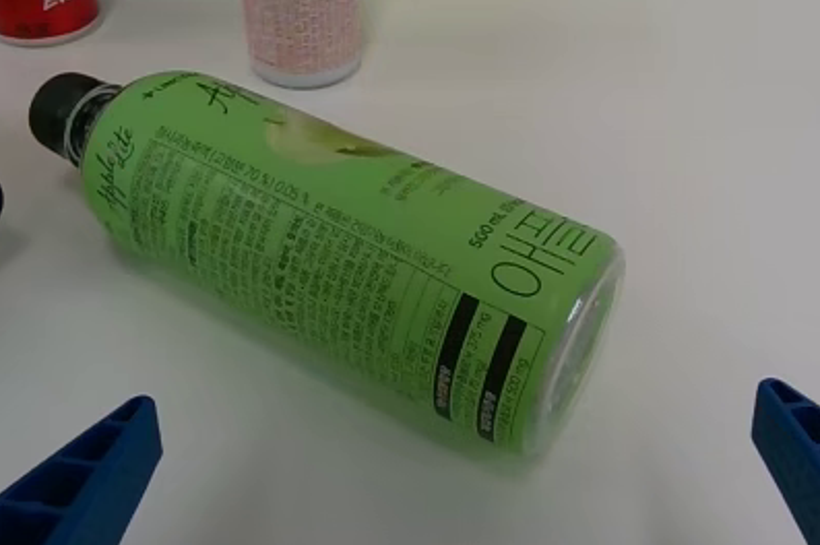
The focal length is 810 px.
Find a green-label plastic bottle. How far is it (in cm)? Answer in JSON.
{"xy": [492, 314], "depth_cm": 19.7}
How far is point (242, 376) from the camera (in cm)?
24.5
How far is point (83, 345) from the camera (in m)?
0.250
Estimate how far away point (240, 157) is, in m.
0.231
